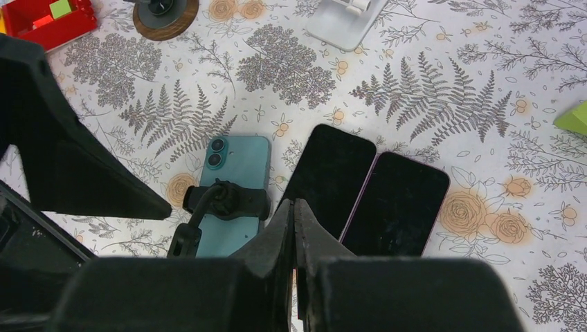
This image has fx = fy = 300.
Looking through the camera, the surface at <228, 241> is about 29.1 cm away.
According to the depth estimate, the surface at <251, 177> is 30.9 cm from the camera.
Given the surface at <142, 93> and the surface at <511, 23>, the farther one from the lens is the surface at <142, 93>.
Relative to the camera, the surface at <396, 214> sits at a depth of 28.2 cm.
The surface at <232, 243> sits 28.9 cm from the camera.
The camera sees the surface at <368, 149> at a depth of 29.8 cm.
